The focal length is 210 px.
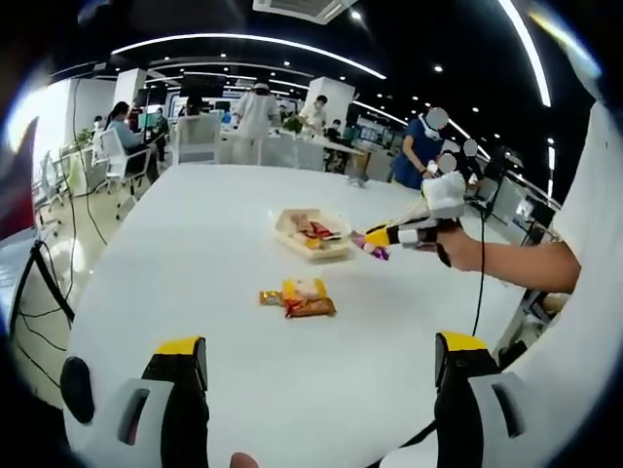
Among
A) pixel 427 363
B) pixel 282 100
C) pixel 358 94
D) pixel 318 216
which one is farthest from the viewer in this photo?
pixel 282 100

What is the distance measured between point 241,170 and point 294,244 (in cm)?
67.1

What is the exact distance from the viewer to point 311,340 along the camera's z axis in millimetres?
282

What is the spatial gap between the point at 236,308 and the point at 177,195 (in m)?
0.51

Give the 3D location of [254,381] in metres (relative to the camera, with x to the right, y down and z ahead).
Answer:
(-0.078, 0.175, 0.207)

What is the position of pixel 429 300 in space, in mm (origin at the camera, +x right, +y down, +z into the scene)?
(260, 137, 412)

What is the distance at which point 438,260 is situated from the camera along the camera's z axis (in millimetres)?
586

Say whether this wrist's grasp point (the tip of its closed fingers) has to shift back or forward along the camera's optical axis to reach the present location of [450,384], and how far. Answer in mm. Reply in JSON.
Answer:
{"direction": "back", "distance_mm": 66}

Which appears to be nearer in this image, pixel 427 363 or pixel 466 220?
pixel 427 363

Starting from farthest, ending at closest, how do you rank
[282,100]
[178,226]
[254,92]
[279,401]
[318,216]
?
[282,100], [254,92], [318,216], [178,226], [279,401]

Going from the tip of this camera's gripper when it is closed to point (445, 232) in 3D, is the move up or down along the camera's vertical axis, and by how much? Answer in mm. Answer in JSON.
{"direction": "up", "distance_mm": 65}

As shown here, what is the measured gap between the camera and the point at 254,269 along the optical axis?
1.253ft

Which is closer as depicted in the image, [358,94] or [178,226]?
[178,226]

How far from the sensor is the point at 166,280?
0.967 ft

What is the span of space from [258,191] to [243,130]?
1.66 meters

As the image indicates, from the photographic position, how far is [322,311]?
323 mm

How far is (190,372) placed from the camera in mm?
60

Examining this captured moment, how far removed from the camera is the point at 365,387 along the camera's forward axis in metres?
0.23

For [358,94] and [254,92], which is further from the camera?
[358,94]

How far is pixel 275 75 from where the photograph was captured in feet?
15.62

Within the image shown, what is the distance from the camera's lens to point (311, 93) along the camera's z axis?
4978 mm

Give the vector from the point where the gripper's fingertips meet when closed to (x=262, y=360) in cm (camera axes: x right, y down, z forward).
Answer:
(-7.0, 10.8, 11.2)

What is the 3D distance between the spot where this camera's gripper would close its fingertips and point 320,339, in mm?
189

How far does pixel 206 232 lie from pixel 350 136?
4.08 m

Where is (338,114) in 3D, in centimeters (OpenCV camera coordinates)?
(59.1, -349.9, 494.1)

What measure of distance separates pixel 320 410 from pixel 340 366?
7.5 cm

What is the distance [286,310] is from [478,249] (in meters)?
0.34
